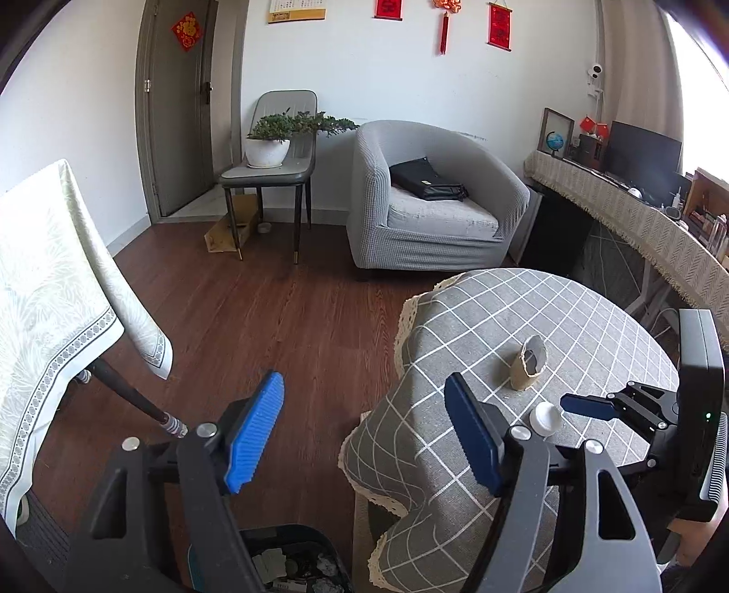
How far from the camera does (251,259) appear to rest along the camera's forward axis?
1.32 m

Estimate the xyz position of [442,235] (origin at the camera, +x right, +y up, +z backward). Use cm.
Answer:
(30.9, 25.7, -102.5)

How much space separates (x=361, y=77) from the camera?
3.716ft

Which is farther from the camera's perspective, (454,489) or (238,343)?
(238,343)

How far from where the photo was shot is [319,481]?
1.901 ft

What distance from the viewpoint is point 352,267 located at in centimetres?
131.9

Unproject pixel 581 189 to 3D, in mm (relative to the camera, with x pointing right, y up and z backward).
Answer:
(1035, 530, -942)

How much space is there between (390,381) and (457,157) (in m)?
1.10

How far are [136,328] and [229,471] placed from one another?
449 millimetres

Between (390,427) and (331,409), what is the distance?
1.899 ft

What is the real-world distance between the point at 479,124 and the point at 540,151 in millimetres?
436

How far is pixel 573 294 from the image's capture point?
1.169 feet

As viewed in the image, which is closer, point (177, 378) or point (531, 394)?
point (531, 394)

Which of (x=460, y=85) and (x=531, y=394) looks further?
(x=460, y=85)

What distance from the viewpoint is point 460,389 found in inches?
4.04

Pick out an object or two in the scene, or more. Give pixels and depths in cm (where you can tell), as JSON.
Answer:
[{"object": "grey armchair", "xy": [433, 201], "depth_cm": 111.1}, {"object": "potted plant", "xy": [274, 142], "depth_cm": 105.6}, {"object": "pale cloth", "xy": [50, 292]}, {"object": "teal trash bin", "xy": [292, 566]}, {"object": "liner", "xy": [546, 416], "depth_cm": 18.7}, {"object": "ring", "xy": [529, 363]}]

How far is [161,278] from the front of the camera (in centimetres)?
114.8

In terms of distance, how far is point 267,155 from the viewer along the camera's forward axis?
1.10 metres
